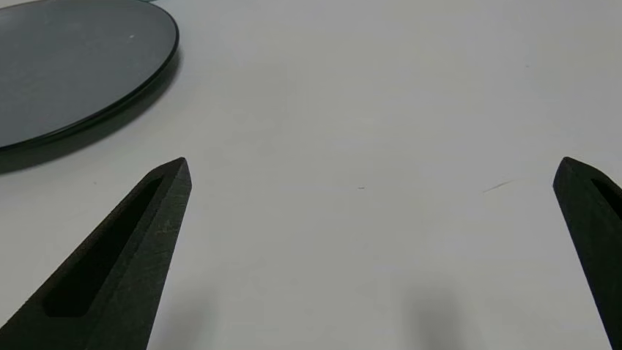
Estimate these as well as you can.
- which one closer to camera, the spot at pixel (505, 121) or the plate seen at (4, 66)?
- The spot at pixel (505, 121) is nearer.
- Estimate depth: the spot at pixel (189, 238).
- Its depth is about 248mm.
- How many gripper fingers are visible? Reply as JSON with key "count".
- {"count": 2}
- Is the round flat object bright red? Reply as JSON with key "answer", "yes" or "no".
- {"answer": "no"}
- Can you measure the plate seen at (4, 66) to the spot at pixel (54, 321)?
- About 386mm.
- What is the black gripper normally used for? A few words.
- grasping and holding objects
